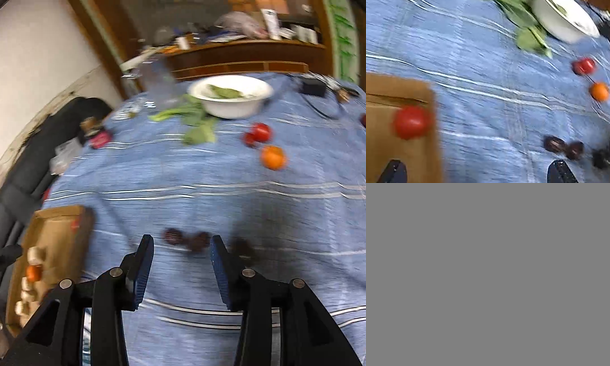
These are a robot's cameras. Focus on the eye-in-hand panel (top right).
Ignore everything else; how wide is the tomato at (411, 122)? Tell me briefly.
The tomato at (411, 122) measures 1.3 inches across.

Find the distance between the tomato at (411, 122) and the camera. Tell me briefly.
The tomato at (411, 122) lies at roughly 8.2 inches from the camera.

